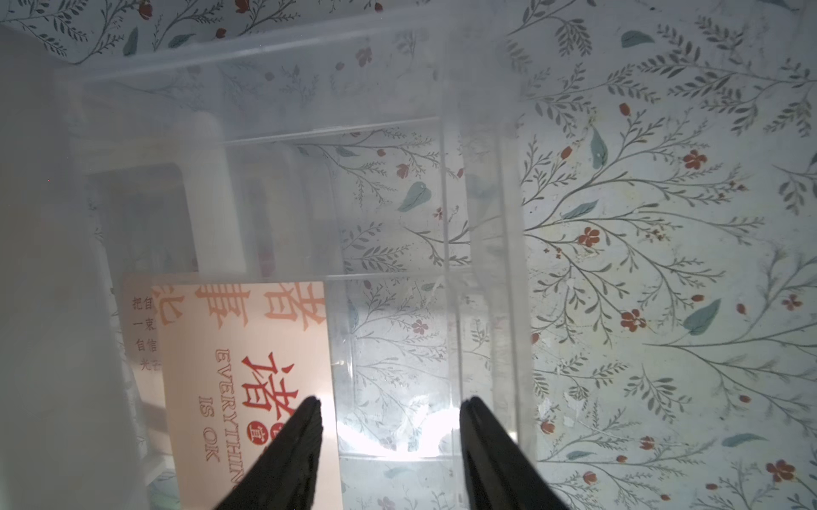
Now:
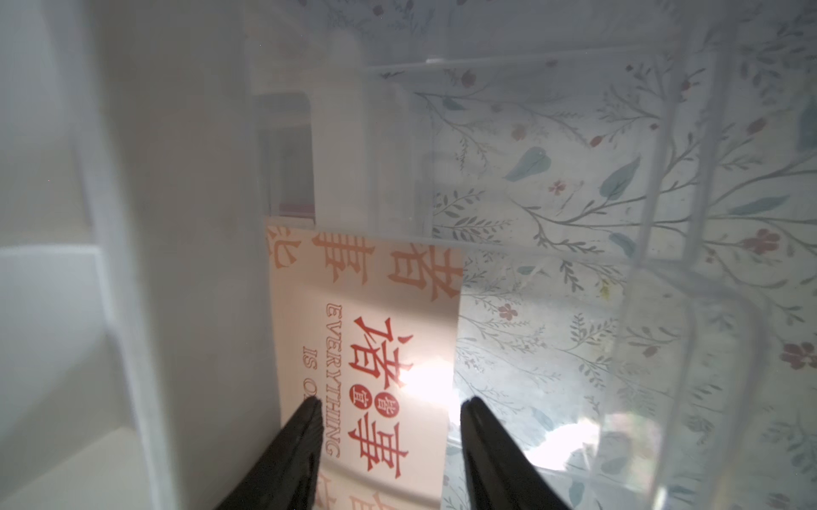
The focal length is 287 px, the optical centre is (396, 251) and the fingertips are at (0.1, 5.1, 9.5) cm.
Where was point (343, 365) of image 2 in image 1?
[237, 406]
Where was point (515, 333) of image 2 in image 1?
[429, 345]
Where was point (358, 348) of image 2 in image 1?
[248, 386]
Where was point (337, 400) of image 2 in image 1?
[237, 442]
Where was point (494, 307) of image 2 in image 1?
[408, 325]
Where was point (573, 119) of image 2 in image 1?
[441, 156]
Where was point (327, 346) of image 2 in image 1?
[221, 390]
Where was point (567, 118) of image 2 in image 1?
[437, 156]
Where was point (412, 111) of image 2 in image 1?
[304, 162]
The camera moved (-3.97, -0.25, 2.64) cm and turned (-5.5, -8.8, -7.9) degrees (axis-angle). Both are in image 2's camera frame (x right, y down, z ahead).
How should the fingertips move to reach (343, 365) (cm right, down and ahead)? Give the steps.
Match in image 1: (237, 406)
Lens distortion: small
Corrected for the turn = (237, 406) rotated by (5.5, 8.8, 7.9) degrees = (280, 345)
Parallax in x = 280 - 343 = -63 px
Pixels from centre = 280 - 396 = -116 px
Depth = (focal length × move right - pixels from centre × move ahead) / parallax = (287 × (-3.97) - (-116) × 2.64) / (-63) = (-1139.39 - (-306.24)) / (-63) = -833.15 / (-63) = 13.2 cm
Right of the camera ≈ -2.4 cm
Down from the camera ≈ 4.9 cm
Offset = (right, down, depth) - fingertips = (-2.4, 4.9, 13.2) - (0.1, 5.1, 9.5) = (-2.5, -0.2, 3.7) cm
If I closed now, would that point be between the fingertips? no
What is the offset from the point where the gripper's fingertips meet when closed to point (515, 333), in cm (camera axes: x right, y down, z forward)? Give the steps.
Match in image 1: (429, 345)
Lens distortion: small
Corrected for the turn = (429, 345) rotated by (5.5, 8.8, 7.9) degrees = (462, 324)
Parallax in x = 462 - 515 = -53 px
Pixels from centre = 462 - 396 = 66 px
Depth = (focal length × move right - pixels from centre × move ahead) / parallax = (287 × (-3.97) - 66 × 2.64) / (-53) = (-1139.39 - 174.24) / (-53) = -1313.63 / (-53) = 24.8 cm
Right of the camera ≈ 10.3 cm
Down from the camera ≈ 6.6 cm
Offset = (right, down, depth) - fingertips = (10.3, 6.6, 24.8) - (0.1, 5.1, 9.5) = (10.2, 1.5, 15.3) cm
If I closed now, would that point be between the fingertips? no
